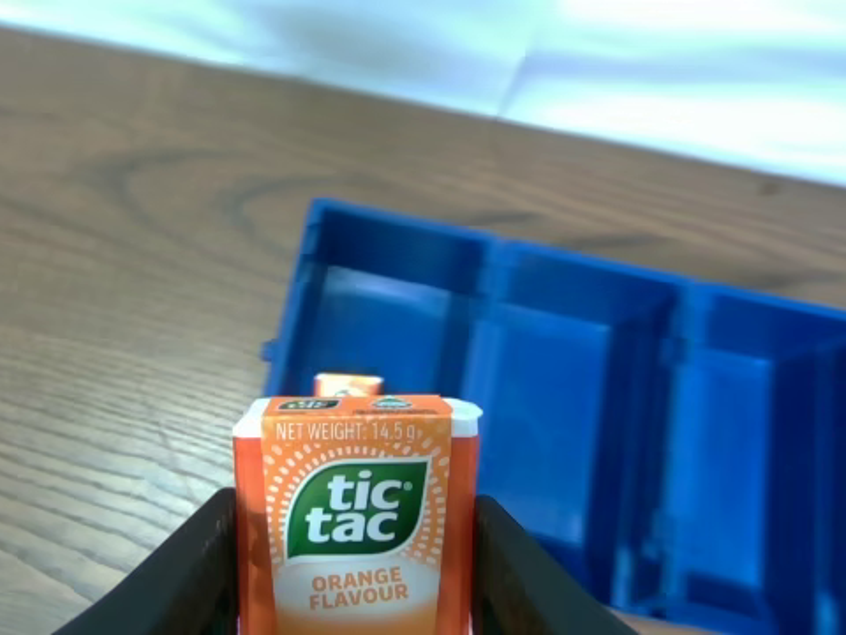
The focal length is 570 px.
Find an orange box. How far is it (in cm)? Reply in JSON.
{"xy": [353, 464], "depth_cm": 7.7}
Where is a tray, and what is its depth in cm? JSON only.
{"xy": [686, 397], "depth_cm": 26.9}
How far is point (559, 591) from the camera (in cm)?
6.1
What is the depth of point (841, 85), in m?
0.286
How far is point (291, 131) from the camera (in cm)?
39.2
